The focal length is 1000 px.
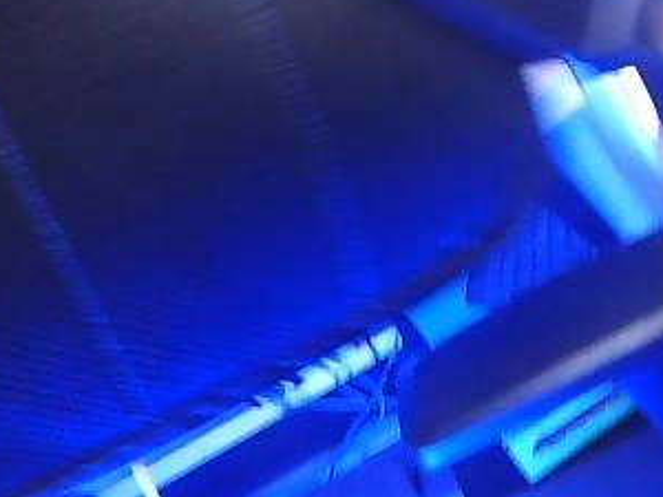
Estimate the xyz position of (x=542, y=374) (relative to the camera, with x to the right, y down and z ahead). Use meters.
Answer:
(0.114, 0.068, 0.560)

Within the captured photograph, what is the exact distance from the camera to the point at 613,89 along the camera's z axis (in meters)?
0.568

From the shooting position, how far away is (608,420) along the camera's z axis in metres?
0.790

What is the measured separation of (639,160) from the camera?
0.603m

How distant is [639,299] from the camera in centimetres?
56.9

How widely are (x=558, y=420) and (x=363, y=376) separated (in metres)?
0.729

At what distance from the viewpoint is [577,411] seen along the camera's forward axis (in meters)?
0.773

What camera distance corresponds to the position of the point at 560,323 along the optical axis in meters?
0.580

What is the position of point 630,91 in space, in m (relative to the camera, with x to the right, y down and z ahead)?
(0.167, -0.088, 0.569)

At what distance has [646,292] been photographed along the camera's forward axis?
0.570 m

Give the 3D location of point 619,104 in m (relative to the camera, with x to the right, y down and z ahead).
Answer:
(0.162, -0.081, 0.575)

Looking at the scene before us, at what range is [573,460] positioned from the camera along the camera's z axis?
797 millimetres

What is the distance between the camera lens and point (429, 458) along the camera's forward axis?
0.569 m
